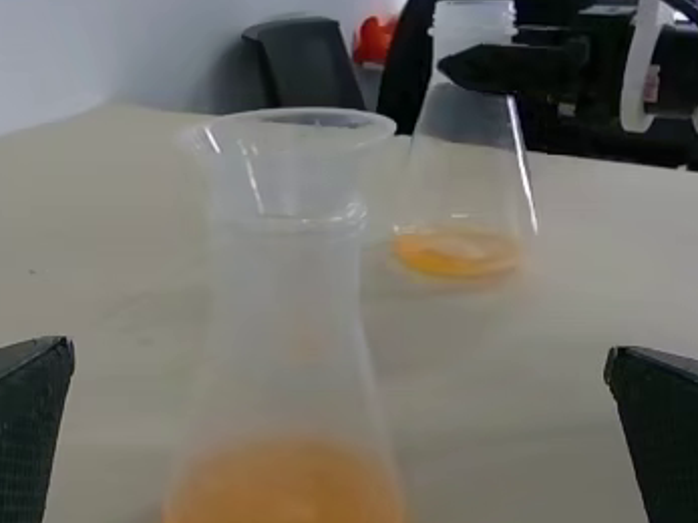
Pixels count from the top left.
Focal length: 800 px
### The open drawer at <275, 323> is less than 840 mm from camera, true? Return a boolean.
The camera can't see the open drawer from here.

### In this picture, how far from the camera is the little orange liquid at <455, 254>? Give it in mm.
The camera is separated from the little orange liquid at <455, 254> by 483 mm.

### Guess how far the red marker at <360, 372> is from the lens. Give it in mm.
I don't see any red marker in this image.

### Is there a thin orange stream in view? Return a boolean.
false

